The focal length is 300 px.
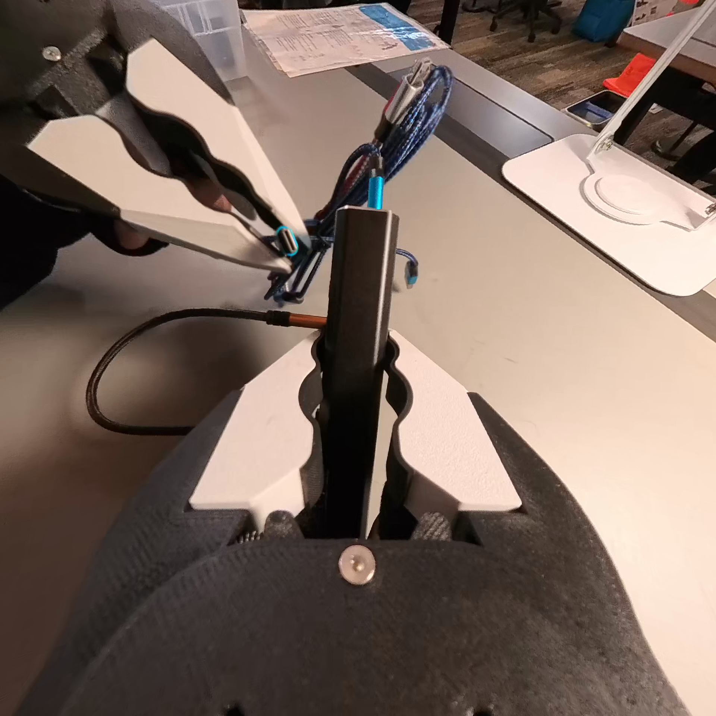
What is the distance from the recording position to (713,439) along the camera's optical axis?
0.21m

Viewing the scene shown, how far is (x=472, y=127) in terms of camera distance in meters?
0.39

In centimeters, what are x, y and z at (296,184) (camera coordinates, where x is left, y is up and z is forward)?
(6.6, 18.7, 32.4)

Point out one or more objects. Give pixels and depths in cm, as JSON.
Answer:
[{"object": "black USB hub", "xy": [362, 294], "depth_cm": 11.2}, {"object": "copper plug", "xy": [302, 319], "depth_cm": 14.0}, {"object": "teal plug", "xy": [376, 191], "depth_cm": 11.7}]

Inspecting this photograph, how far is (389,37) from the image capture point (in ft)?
1.68

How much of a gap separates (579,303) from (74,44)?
34.2cm

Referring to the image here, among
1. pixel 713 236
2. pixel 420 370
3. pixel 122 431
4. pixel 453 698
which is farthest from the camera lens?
pixel 713 236

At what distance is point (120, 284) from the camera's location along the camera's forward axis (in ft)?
0.83

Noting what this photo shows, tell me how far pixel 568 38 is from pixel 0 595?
15.462ft

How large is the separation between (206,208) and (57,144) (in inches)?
2.29

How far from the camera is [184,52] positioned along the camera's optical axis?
0.12 meters

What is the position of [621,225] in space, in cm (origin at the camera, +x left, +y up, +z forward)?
(-26.6, 13.4, 30.3)

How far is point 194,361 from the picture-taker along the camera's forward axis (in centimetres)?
22.3

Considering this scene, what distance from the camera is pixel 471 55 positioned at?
261.1cm

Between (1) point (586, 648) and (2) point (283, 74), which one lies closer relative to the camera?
(1) point (586, 648)

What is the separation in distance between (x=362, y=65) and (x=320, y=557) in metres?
0.64

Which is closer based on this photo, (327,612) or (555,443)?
(327,612)

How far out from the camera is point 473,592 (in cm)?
4.8
